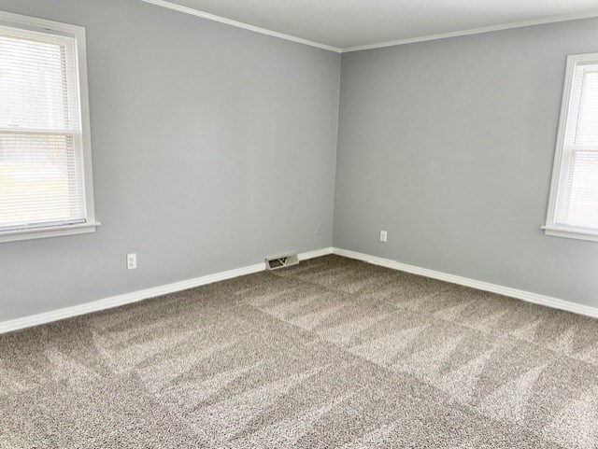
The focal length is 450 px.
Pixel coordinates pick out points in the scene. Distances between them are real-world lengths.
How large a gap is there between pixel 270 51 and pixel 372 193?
1798 mm

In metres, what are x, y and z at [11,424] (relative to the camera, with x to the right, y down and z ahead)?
(-1.32, 0.92, 2.06)

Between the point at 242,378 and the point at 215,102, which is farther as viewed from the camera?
the point at 215,102

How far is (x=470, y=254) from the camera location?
4.23 metres

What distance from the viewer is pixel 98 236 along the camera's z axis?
3.35 m

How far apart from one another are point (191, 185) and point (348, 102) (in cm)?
212

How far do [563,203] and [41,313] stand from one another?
4.08 metres

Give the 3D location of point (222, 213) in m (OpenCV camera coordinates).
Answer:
(-0.71, -0.10, 4.15)

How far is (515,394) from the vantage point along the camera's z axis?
96.1 inches

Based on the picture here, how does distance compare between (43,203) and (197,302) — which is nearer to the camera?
(43,203)

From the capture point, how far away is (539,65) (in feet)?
11.9

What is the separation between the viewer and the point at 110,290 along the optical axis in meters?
3.49

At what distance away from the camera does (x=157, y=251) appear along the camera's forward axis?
3.73 meters

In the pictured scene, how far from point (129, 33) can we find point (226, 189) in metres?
1.50

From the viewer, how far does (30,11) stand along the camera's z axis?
9.25ft

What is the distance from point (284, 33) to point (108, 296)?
2.85m

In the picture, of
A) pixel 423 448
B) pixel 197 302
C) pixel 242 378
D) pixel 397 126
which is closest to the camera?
pixel 423 448

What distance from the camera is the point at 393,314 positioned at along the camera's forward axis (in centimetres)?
355

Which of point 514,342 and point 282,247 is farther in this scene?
point 282,247

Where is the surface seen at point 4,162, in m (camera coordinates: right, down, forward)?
(-1.87, -0.39, 2.85)

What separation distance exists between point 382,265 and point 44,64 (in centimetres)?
355

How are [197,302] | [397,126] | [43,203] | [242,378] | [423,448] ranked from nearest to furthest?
[423,448] < [242,378] < [43,203] < [197,302] < [397,126]

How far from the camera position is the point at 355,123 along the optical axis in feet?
16.2
